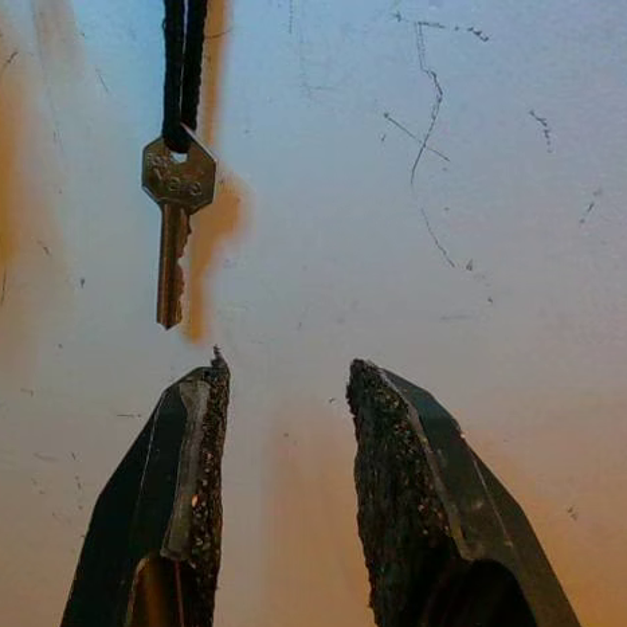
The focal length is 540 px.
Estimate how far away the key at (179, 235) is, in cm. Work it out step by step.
Real size ≈ 4.7 cm
Endpoints: (179, 156), (179, 321)
Size in the image = 321 − 156 = 165 px
Depth = focal length × real size / size in the image = 540 × 4.7 / 165 = 15.4 cm
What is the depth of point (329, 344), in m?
0.155
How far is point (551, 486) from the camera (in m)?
0.159
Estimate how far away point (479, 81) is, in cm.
12.5
